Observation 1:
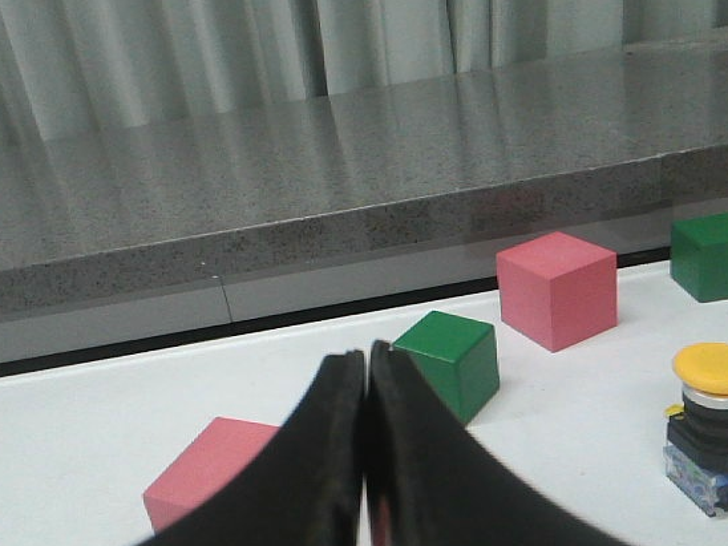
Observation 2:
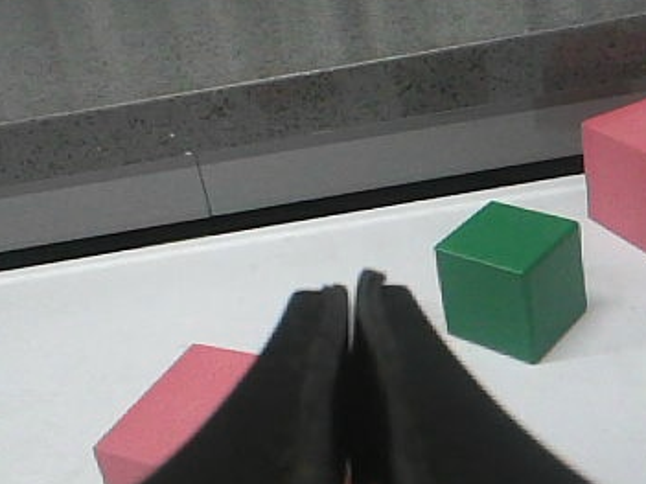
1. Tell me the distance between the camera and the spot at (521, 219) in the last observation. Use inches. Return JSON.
{"result_in": 16.5}
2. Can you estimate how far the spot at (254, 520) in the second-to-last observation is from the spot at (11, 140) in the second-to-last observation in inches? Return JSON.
{"result_in": 45.4}
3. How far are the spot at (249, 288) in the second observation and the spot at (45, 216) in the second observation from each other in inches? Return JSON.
{"result_in": 5.8}
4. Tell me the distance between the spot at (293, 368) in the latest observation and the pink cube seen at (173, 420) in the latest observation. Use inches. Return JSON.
{"result_in": 9.6}
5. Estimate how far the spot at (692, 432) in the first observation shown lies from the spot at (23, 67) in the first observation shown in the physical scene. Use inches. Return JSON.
{"result_in": 39.5}
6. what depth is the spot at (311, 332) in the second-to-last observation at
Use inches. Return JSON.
{"result_in": 21.3}
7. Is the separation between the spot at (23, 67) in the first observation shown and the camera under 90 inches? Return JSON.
{"result": true}
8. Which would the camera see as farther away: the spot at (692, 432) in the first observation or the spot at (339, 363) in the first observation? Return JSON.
{"result": "spot at (692, 432) in the first observation"}
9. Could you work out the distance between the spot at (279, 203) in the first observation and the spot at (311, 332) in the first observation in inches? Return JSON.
{"result_in": 4.5}
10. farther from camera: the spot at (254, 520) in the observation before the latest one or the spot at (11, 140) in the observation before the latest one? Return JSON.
{"result": "spot at (11, 140) in the observation before the latest one"}
